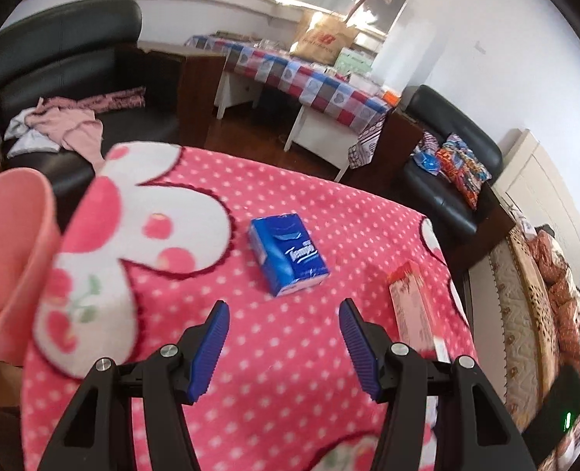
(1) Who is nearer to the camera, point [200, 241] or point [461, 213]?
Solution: point [200, 241]
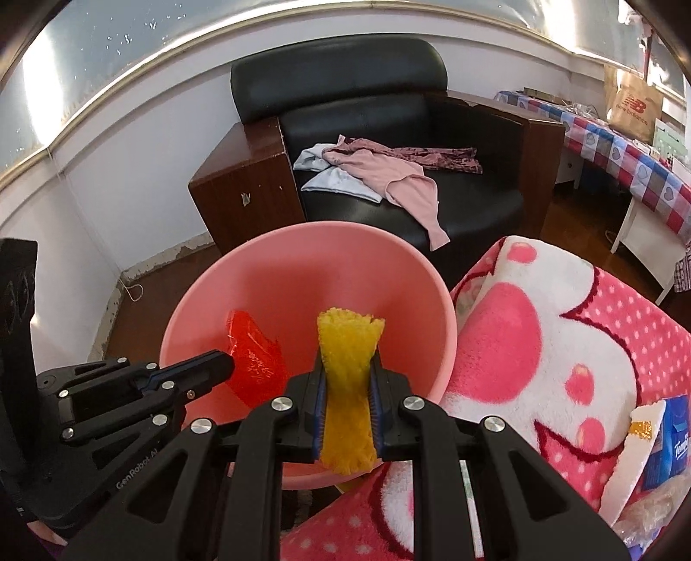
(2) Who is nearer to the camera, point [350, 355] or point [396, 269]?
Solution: point [350, 355]
